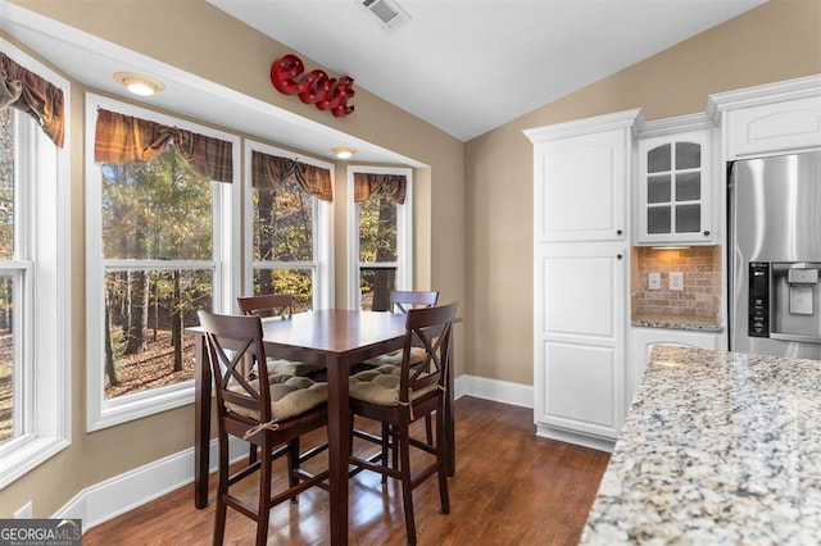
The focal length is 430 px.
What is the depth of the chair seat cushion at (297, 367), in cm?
242.2
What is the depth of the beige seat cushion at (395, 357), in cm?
257.0
